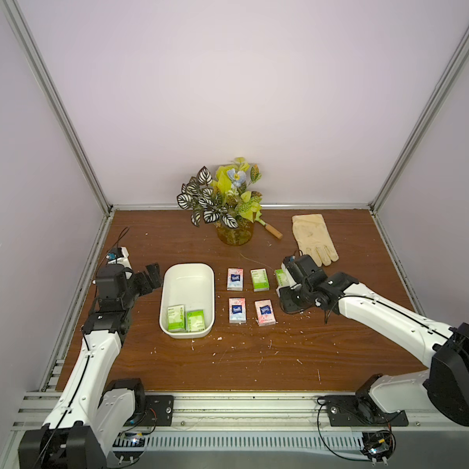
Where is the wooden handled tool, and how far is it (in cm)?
(274, 232), 112.9 cm
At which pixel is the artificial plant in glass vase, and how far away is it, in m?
(226, 199), 0.945 m
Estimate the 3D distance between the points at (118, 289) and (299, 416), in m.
0.571
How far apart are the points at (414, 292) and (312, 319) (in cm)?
41.9
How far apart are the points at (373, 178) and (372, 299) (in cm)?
78.5
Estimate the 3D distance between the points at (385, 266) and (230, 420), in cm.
75.5
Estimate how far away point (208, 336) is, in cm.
88.0
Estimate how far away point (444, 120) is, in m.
0.909
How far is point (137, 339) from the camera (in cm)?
87.6
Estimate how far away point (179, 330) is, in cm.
87.7
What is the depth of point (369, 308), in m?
0.526
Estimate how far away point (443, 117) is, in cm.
90.9
